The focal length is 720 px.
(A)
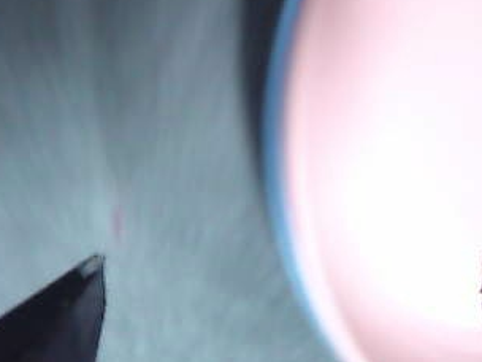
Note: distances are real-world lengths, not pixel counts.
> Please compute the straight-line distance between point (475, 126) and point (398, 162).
0.029 m
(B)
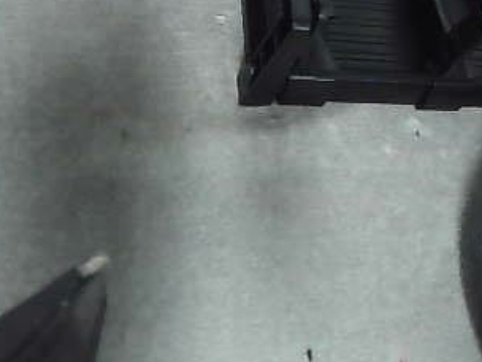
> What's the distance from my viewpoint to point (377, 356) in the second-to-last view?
0.203 m
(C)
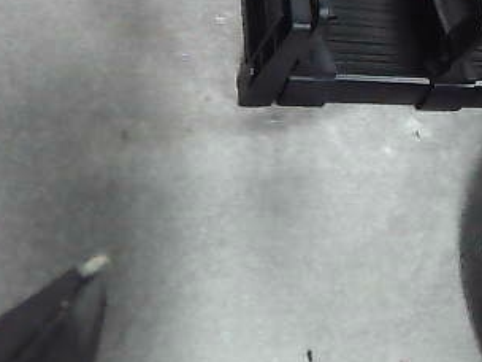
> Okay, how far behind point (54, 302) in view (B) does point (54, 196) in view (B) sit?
0.198 m
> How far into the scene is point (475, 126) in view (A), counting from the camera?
0.215 m
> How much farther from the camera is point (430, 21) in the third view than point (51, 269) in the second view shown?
0.057 m
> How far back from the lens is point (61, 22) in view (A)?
0.171 m
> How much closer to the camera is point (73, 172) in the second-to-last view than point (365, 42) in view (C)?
0.048 m
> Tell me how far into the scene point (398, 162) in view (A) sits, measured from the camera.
0.207 m
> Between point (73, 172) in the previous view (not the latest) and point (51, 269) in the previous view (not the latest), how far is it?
0.041 m
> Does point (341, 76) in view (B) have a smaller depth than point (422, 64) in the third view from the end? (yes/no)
no
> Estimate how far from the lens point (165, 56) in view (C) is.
0.336 m
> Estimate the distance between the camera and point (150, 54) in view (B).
0.334 m
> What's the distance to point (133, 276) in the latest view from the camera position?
0.305 m
